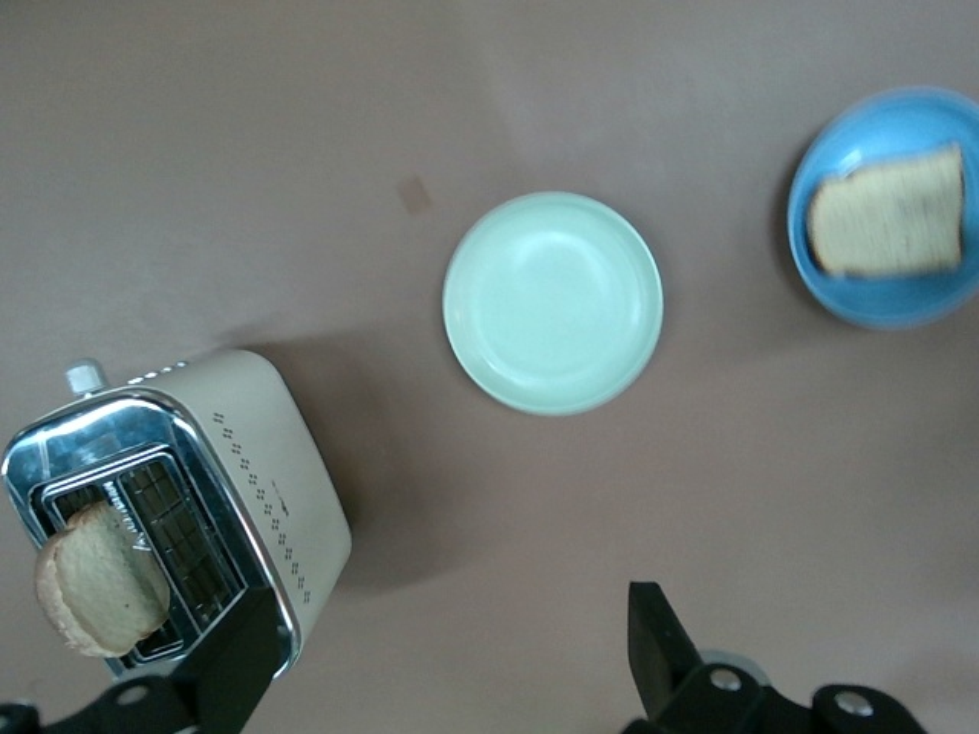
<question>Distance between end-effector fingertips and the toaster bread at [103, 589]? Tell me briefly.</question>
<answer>0.368 m away.</answer>
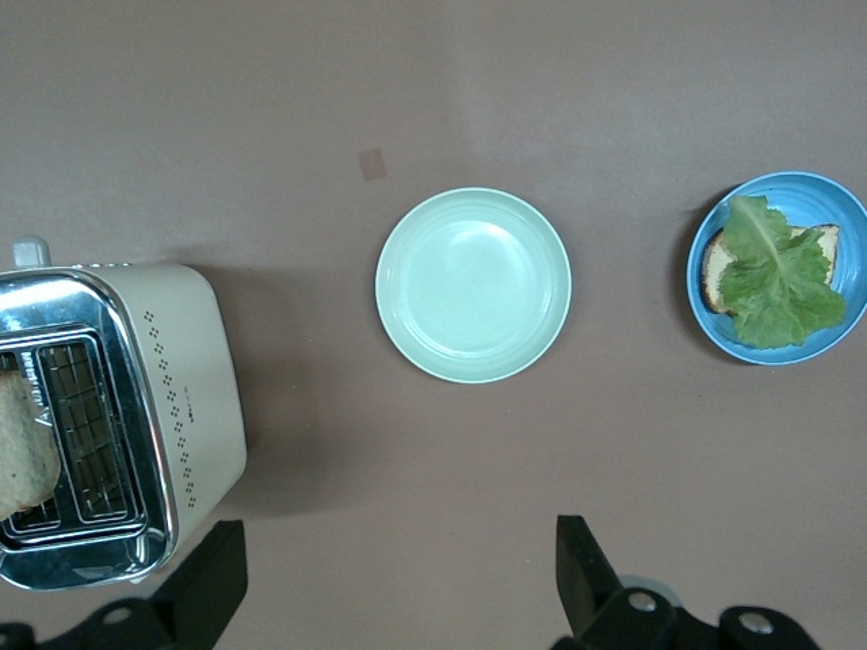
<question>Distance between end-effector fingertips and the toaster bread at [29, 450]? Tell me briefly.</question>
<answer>0.372 m away.</answer>
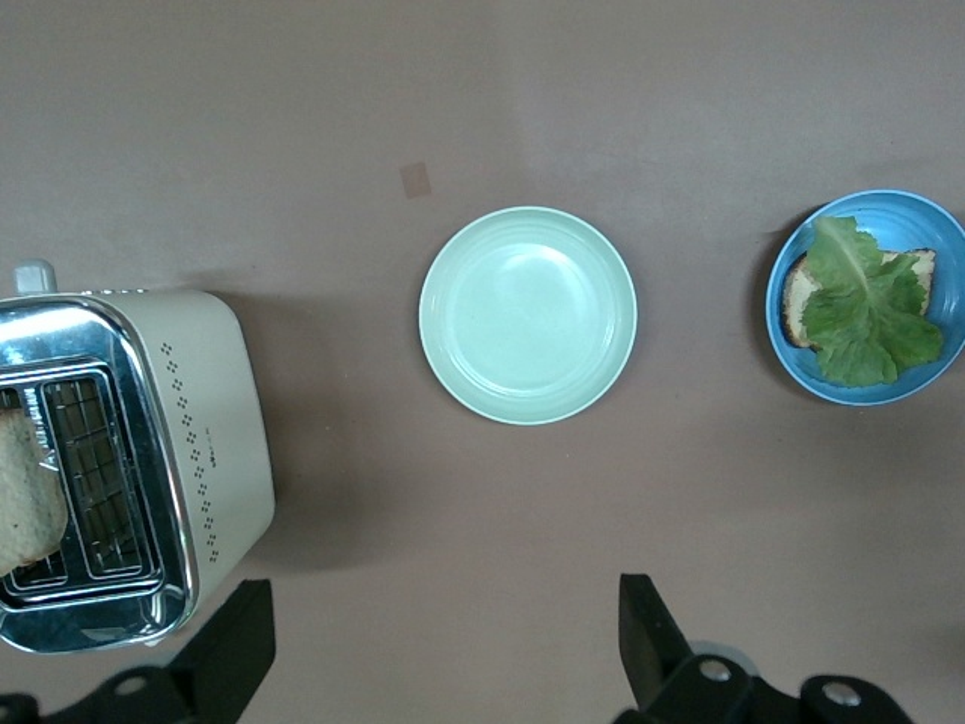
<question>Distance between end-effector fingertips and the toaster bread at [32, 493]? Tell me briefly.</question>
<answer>0.371 m away.</answer>
